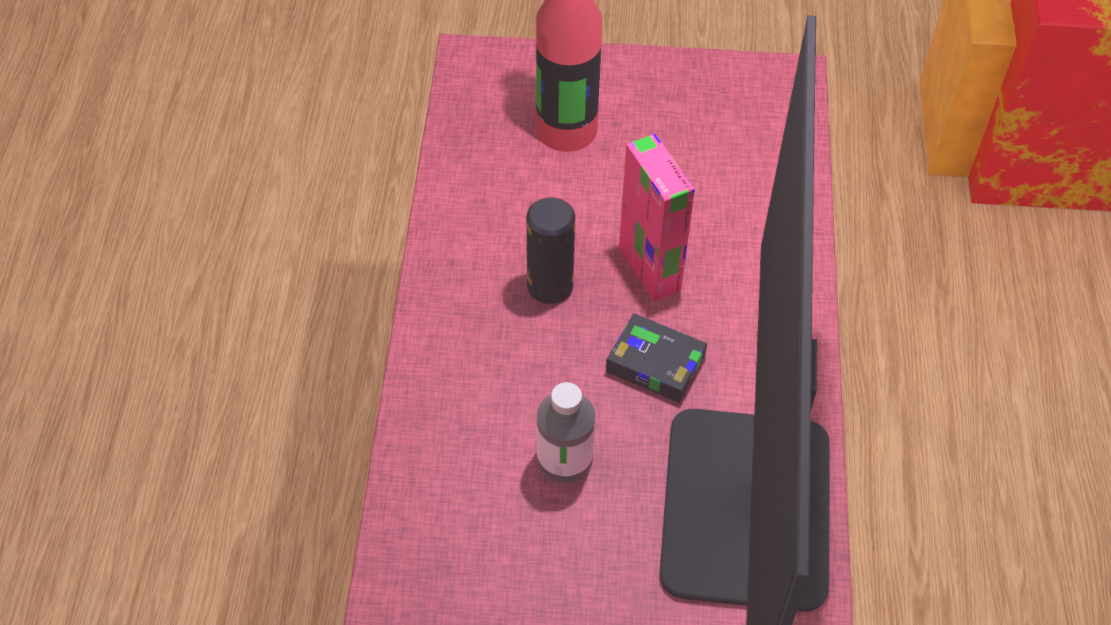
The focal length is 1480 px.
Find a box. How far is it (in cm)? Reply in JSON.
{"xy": [656, 358], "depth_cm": 161.8}
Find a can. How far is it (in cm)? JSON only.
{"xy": [550, 250], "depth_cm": 160.4}
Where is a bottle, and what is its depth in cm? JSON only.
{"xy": [565, 434], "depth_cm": 148.4}
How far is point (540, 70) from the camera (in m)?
1.733
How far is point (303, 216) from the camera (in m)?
2.958
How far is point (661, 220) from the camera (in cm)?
157.5
